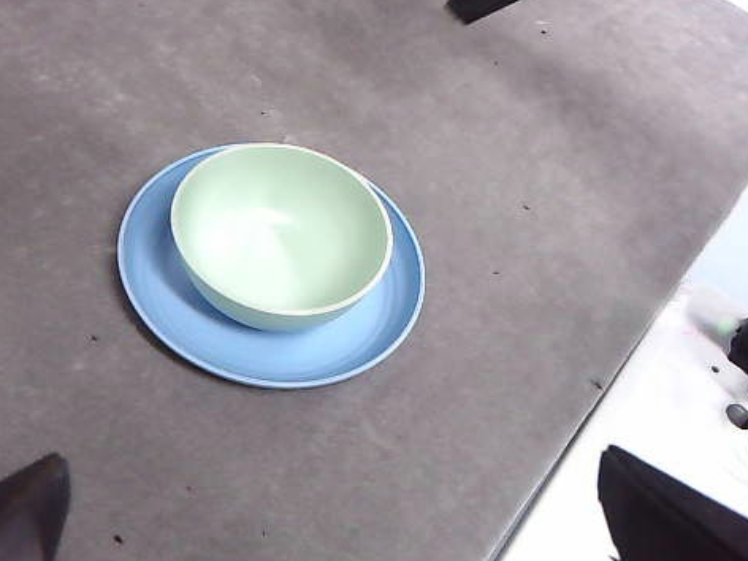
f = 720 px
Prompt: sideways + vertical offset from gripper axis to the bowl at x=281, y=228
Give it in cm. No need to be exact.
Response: 4 cm to the left, then 6 cm down

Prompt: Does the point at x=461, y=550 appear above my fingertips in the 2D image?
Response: no

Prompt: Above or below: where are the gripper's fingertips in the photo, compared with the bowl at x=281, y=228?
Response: below

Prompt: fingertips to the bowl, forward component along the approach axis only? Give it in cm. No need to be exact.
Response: 39 cm

